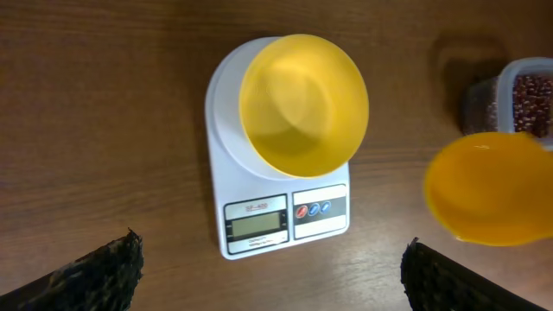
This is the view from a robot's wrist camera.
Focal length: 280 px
Prompt: The pale yellow bowl located at <304, 98> stays where it is. Does the display located at <262, 223> need to move up or down in the image to get there?
A: up
B: down
Response: A

Prompt: Toward the white scale located at <279, 212>, does the pale yellow bowl located at <304, 98> need to move up or down in the image?
A: down
B: up
Response: A

Prompt: Is it more than 34 cm in a straight line from the gripper's fingertips to the blue TARE button located at <314, 210>?
A: No
B: Yes
Response: A

Prompt: From the wrist camera's view, toward which side should the pale yellow bowl located at <304, 98> be moved to get in line with the gripper?
A: left
B: right
Response: A

Prompt: In this photo, is the gripper on the left or the right side of the display located at <262, 223>?
A: left
B: right
Response: B

